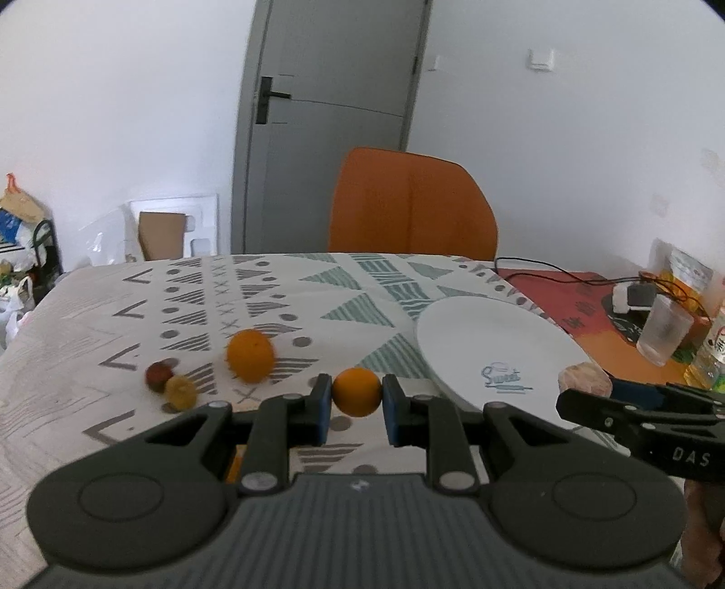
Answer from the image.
**Find the depth of the white plate at 476,335.
[A] 362 millimeters
[B] 754 millimeters
[C] 173 millimeters**
A

**Work out how far the surface at 627,305 is from the camera's viewpoint.
[A] 809 millimeters
[B] 1239 millimeters
[C] 344 millimeters
[D] 528 millimeters**
D

**Estimate depth: the surface at 328,463.
[A] 216 millimeters
[B] 375 millimeters**
A

**Find the distance between the surface at 243,149 and the camera.
[A] 159 millimeters
[B] 1408 millimeters
[C] 329 millimeters
[D] 681 millimeters**
B

